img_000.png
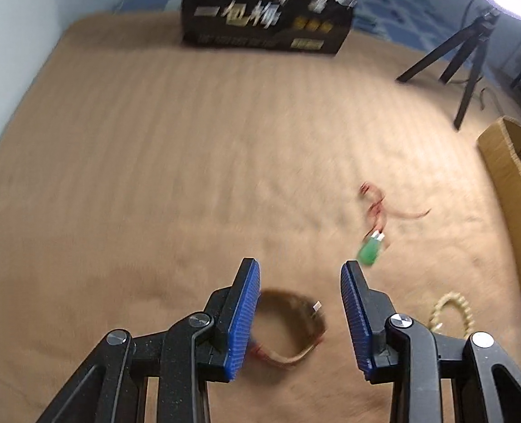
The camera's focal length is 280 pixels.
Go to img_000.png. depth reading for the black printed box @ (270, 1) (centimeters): 28.8
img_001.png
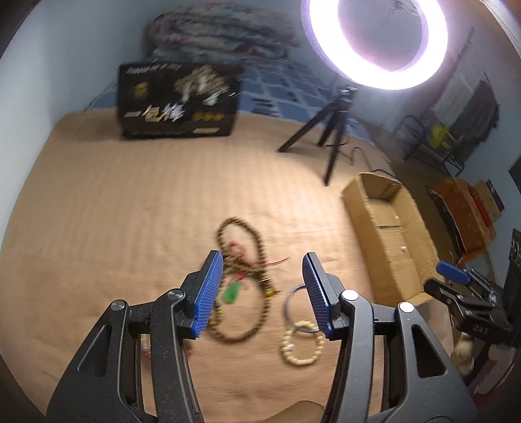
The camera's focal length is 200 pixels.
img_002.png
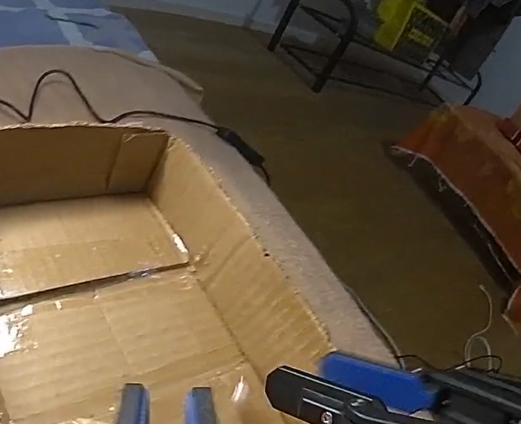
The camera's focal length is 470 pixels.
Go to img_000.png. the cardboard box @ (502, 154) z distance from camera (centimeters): 26.4
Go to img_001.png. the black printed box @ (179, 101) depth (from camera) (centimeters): 30.6
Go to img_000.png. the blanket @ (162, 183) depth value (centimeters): 24.1
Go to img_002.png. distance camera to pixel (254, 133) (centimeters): 130.3
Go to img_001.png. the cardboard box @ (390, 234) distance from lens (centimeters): 35.8
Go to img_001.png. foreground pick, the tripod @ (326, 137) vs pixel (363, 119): tripod @ (326, 137)
